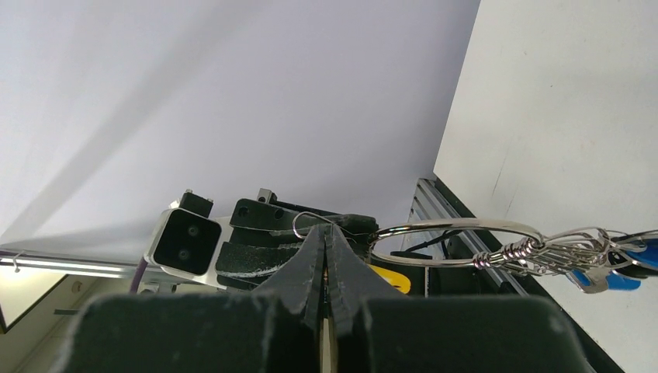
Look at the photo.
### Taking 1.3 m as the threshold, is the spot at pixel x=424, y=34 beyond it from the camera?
No

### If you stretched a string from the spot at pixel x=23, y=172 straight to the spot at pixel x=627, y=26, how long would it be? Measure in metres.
Approximately 0.952 m

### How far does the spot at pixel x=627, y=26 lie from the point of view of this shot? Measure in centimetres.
Approximately 27.5 cm

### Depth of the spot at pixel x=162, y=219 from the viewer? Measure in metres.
Approximately 0.244 m

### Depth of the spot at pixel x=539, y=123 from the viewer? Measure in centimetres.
Approximately 36.3 cm

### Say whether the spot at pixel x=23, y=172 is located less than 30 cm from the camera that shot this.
No

